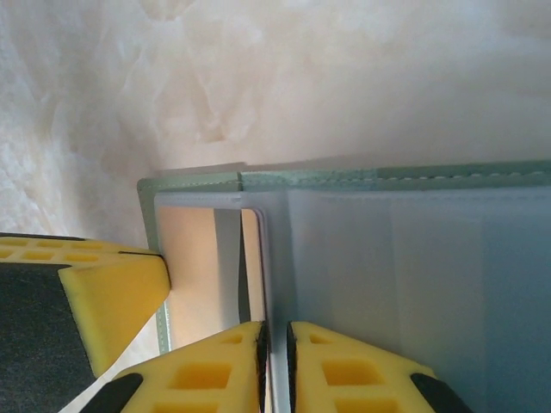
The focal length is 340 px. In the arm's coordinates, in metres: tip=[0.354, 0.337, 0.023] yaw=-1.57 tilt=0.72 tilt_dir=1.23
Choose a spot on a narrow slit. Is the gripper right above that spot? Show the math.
Narrow slit: pixel (274, 345)
Spot straight below the gripper: (283, 334)
Gap right in the image ~ -0.003 m
Gap up in the image ~ -0.005 m
Image right, in the arm's axes = (cos(yaw), sin(yaw)) = (cos(-1.57), sin(-1.57)) = (0.001, -1.000)
Image up, in the arm's axes = (-sin(yaw), cos(yaw)) = (1.000, 0.001)
Move = gap right * image right + gap up * image up = -0.003 * (0.001, -1.000) + (-0.005) * (1.000, 0.001) = (-0.005, 0.003) m
Goal = tip + move = (0.354, 0.337) + (-0.005, 0.003) = (0.349, 0.340) m
Length of the move = sqrt((-0.005)**2 + 0.003**2) = 0.006 m
Lined up (within 0.02 m)? 0.006 < 0.02, so yes
